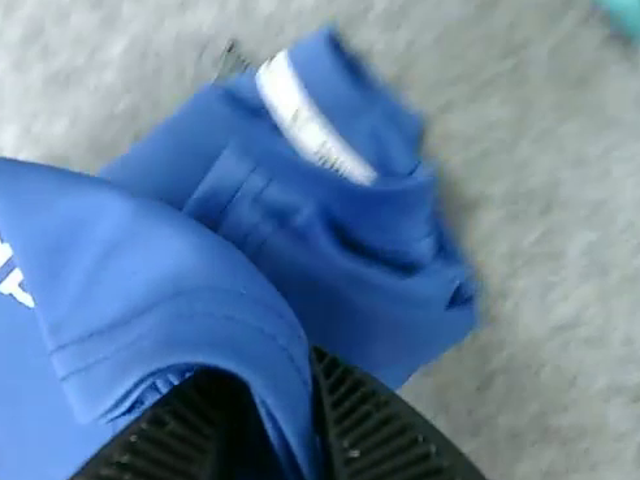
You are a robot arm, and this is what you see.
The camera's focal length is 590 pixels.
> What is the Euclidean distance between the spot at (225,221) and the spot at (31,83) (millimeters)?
about 85 mm
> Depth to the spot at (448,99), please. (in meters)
about 0.202 m
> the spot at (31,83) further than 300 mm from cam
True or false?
false
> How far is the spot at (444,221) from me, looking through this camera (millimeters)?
about 203 mm
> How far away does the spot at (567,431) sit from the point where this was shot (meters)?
about 0.211 m
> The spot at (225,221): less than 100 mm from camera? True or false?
false
